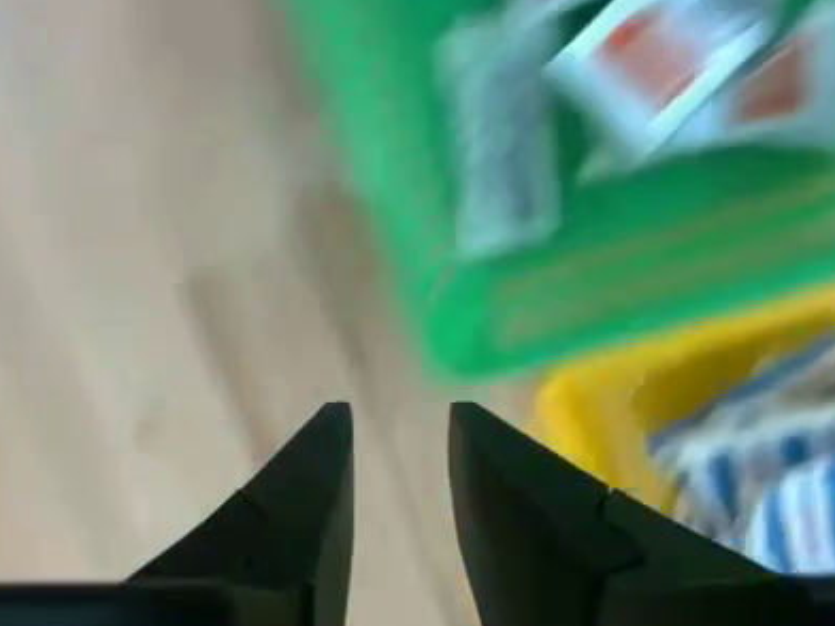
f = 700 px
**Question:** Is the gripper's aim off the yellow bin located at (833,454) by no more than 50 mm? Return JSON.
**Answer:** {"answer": false}

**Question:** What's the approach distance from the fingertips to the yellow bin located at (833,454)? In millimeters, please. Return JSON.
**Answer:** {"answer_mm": 52}

